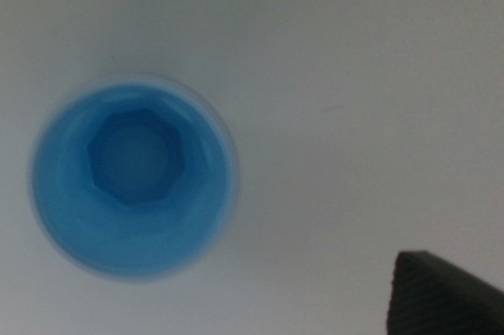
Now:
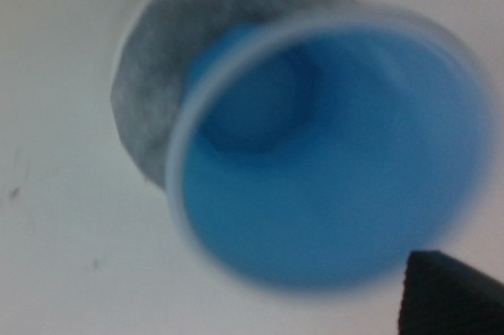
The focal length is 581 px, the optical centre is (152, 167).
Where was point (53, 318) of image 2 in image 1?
out of view
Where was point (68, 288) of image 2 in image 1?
out of view
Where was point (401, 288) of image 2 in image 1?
on the gripper
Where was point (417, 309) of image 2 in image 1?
on the gripper
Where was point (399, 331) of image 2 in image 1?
on the gripper
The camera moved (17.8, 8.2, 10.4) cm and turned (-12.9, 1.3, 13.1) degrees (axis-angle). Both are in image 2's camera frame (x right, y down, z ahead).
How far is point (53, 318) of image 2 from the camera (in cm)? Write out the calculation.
Same point in image 1: out of view, so can't triangulate
Depth ~ 23.5 cm
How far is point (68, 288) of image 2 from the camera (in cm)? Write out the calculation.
Same point in image 1: out of view, so can't triangulate
Depth ~ 23.0 cm
